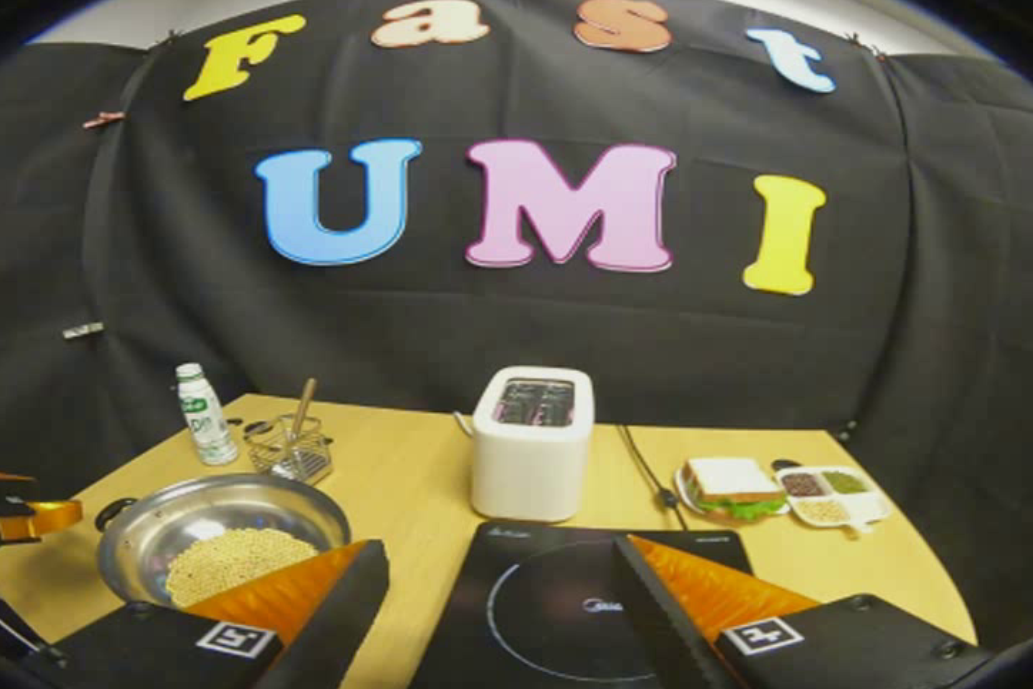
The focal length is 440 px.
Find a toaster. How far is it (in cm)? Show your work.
Pixel: (532, 441)
Endpoints: (475, 439), (588, 448)
Size in the image = sqrt((588 - 475)^2 + (448 - 439)^2) = 113 px
True size ≈ 11.2 cm
Distance from the camera = focal length * true size / size in the image = 440 * 11.2 / 113 = 43.6 cm
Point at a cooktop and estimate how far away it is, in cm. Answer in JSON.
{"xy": [554, 648], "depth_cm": 26.3}
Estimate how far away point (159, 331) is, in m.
0.759
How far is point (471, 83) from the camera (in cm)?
55.9
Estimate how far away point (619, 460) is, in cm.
61.1
